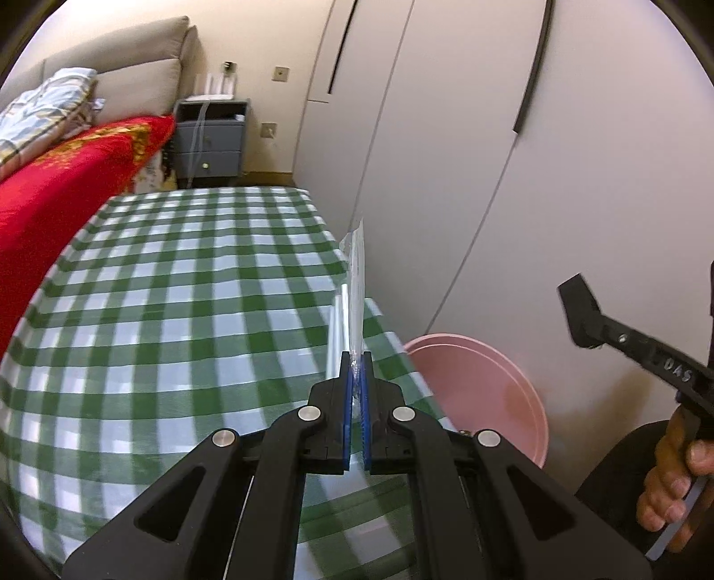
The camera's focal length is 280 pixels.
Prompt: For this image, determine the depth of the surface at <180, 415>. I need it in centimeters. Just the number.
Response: 17.2

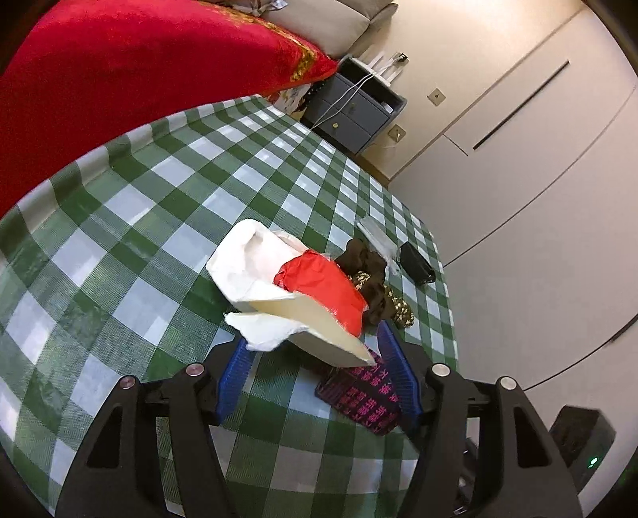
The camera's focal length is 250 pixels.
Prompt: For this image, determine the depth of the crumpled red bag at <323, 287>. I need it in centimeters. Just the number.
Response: 16.2

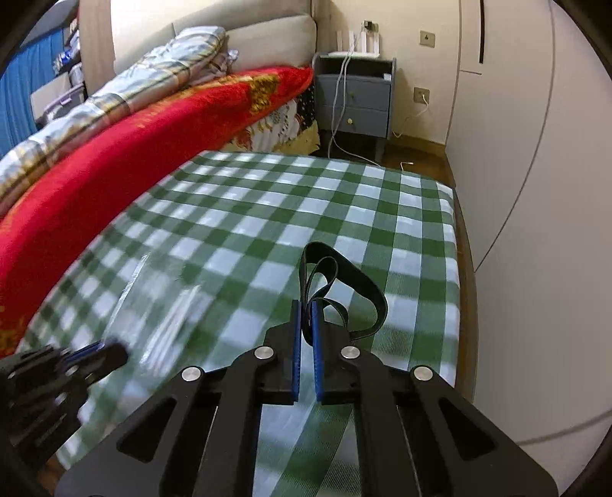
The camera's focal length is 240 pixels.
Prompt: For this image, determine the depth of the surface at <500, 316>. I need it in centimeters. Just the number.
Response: 32.9

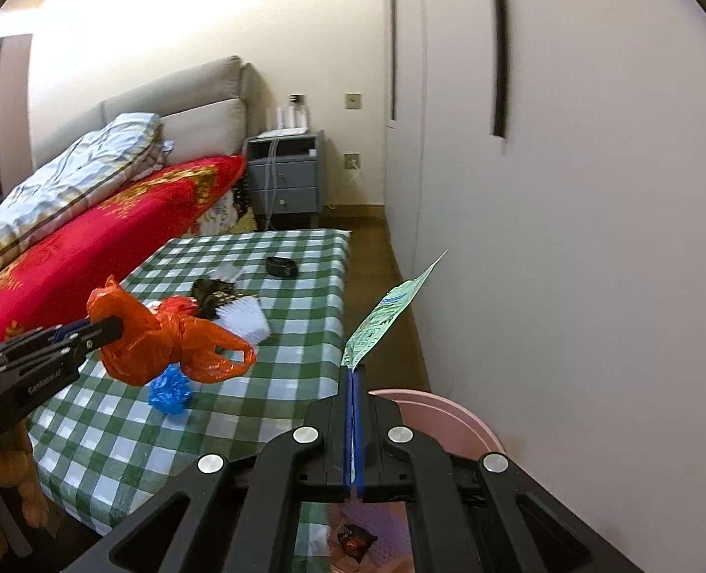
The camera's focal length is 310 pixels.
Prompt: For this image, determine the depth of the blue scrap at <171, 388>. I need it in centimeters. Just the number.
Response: 28.8

